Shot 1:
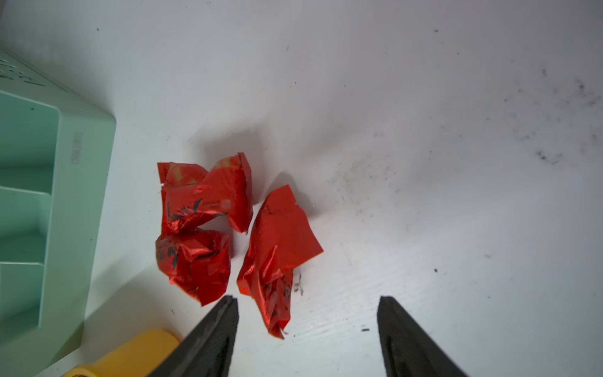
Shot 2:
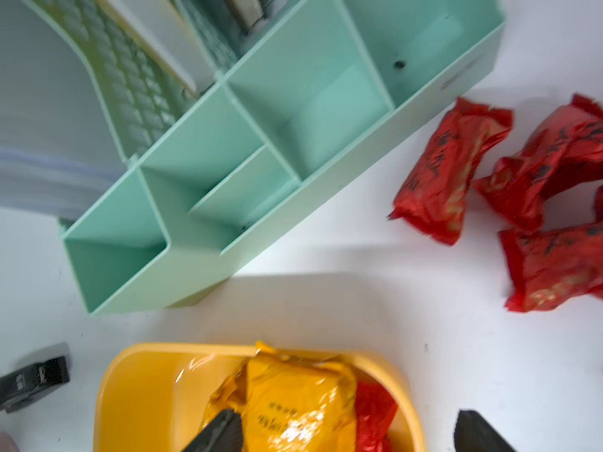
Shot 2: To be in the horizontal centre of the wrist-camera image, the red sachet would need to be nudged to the left.
